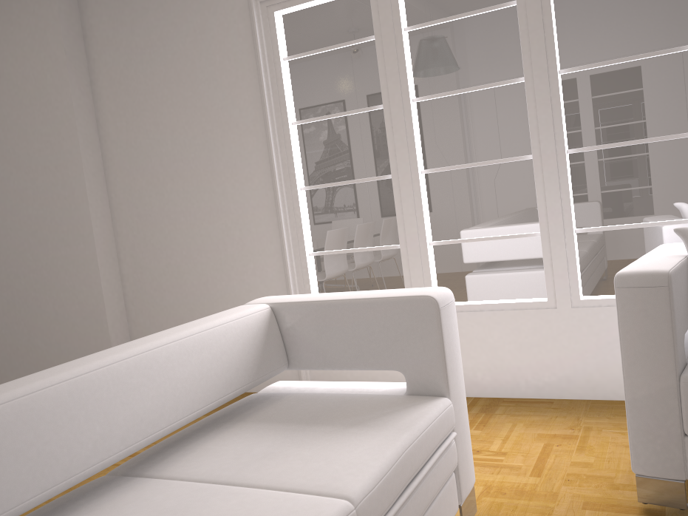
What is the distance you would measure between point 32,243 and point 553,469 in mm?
4003

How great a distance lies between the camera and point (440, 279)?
375cm

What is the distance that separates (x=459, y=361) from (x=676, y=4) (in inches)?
82.0

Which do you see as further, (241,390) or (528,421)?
(528,421)

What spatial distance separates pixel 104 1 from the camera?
4.53m

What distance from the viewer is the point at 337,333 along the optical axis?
7.67ft

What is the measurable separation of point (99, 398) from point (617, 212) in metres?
2.63

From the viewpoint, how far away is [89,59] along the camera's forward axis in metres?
4.66

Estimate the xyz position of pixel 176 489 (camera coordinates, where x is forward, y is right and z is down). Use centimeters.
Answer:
(168, -43, 59)

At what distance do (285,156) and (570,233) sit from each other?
5.75ft

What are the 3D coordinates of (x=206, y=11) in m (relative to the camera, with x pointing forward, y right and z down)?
(4.17, -0.87, -1.57)

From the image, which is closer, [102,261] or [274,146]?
[274,146]

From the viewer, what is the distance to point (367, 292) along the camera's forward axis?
2.37 meters

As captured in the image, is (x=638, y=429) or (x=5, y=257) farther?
(x=5, y=257)

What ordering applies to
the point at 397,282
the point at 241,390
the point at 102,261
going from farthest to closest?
the point at 102,261 > the point at 397,282 > the point at 241,390

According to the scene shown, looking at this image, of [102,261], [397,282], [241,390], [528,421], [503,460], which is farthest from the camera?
[102,261]

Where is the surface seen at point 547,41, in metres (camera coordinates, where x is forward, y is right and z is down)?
(3.28, 1.03, -1.09)

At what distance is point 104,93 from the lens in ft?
15.2

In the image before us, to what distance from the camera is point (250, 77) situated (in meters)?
4.08

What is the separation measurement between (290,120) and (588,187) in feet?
5.90

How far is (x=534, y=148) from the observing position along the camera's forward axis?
11.1 ft

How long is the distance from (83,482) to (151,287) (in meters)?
1.72

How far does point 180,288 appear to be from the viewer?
4.57 meters
